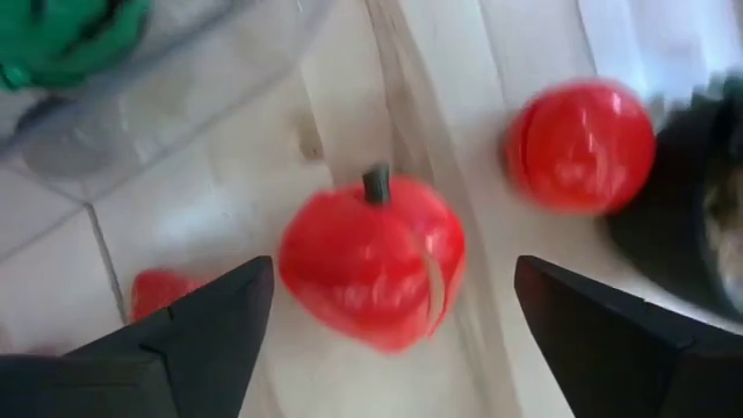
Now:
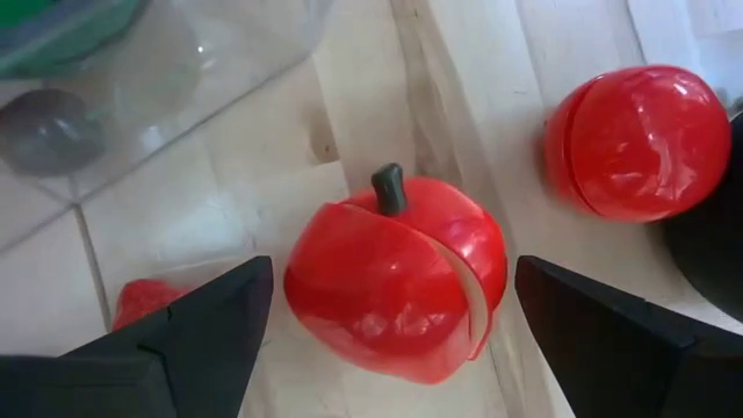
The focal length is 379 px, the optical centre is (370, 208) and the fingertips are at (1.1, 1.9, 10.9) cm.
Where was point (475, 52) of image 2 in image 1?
[446, 61]
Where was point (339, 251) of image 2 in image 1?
[330, 242]
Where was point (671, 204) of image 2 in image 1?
[608, 199]
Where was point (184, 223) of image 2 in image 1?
[186, 216]
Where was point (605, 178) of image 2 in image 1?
[554, 176]
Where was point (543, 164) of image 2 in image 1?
[505, 161]
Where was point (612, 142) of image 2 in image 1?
[560, 147]
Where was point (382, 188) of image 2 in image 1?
[370, 185]
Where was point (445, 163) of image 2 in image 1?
[418, 159]
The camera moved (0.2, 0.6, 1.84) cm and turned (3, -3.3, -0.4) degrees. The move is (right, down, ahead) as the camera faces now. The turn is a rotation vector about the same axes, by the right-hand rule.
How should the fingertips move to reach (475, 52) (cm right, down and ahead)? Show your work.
Match in image 1: (446, 61)
Lens distortion: small
With the camera's turn undone = (446, 61) rotated by (-3, 3.3, 0.4) degrees = (468, 82)
Parallax in y = 82 - 52 = 30 px
Pixels from centre = 82 - 208 = -126 px
Depth = (focal length × move down - pixels from centre × move ahead) / parallax = (379 × 0.6 - (-126) × 1.84) / 30 = (227.4 - (-231.84)) / 30 = 459.24 / 30 = 15.3 cm
Right of the camera = (x - centre x) × depth / focal length = (475 - 370) × 15.3 / 379 = 4.2 cm
Down from the camera = (y - centre y) × depth / focal length = (52 - 208) × 15.3 / 379 = -6.3 cm
Offset = (right, down, depth) - fingertips = (4.2, -6.3, 15.3) - (1.1, 1.9, 10.9) = (3.1, -8.2, 4.4) cm
Between the fingers? no
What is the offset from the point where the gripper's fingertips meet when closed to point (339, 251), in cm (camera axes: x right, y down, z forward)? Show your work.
Match in image 1: (330, 242)
Lens distortion: small
With the camera's turn undone = (330, 242) rotated by (-3, 3.3, 0.4) degrees = (351, 262)
Parallax in x = 351 - 339 = 12 px
Pixels from centre = 351 - 370 = -19 px
Depth = (focal length × move right - pixels from centre × move ahead) / parallax = (379 × 0.2 - (-19) × 1.84) / 12 = (75.8 - (-34.96)) / 12 = 110.76 / 12 = 9.2 cm
Right of the camera = (x - centre x) × depth / focal length = (339 - 370) × 9.2 / 379 = -0.8 cm
Down from the camera = (y - centre y) × depth / focal length = (251 - 208) × 9.2 / 379 = 1.0 cm
Offset = (right, down, depth) - fingertips = (-0.8, 1.0, 9.2) - (1.1, 1.9, 10.9) = (-1.9, -0.9, -1.7) cm
Between the fingers? maybe
